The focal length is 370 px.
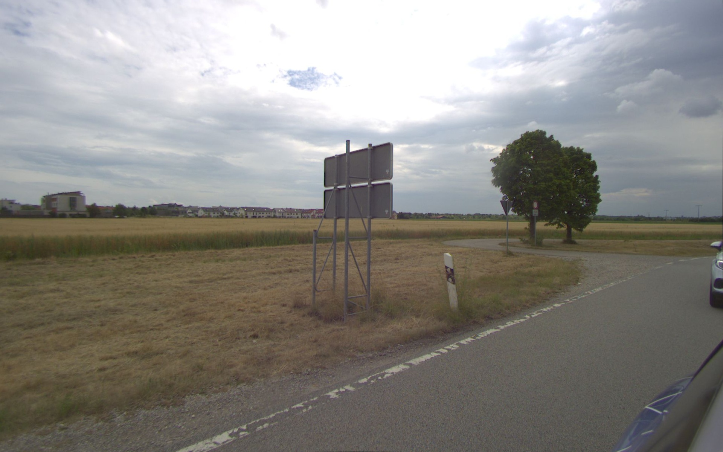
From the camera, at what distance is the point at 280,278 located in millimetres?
10636

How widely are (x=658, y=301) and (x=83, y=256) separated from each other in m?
18.2

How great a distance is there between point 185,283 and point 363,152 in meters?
5.97

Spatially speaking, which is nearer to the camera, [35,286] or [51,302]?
[51,302]

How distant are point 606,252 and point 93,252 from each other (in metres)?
25.9

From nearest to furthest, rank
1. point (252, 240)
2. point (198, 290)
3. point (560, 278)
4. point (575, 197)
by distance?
point (198, 290) < point (560, 278) < point (252, 240) < point (575, 197)

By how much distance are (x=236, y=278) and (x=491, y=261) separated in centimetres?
967

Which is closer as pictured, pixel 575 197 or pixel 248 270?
pixel 248 270

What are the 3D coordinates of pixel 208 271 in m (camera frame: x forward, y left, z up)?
(11.27, 4.48, -1.43)

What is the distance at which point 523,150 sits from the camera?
26.7m

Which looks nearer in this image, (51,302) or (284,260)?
(51,302)

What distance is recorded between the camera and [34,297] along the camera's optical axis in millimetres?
7698

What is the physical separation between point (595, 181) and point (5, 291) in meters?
35.8

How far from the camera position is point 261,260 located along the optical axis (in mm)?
13641

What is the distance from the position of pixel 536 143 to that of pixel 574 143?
6687 millimetres

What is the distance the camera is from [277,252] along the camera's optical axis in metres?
17.6

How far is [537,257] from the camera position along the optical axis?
672 inches

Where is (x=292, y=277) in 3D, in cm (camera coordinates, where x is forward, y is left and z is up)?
(1054, 180, -151)

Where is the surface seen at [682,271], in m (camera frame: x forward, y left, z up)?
(12.40, -10.80, -1.58)

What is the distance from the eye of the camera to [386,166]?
638 cm

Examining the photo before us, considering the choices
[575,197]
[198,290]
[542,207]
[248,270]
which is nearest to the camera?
[198,290]

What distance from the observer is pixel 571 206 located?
1206 inches

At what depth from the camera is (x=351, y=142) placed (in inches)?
247
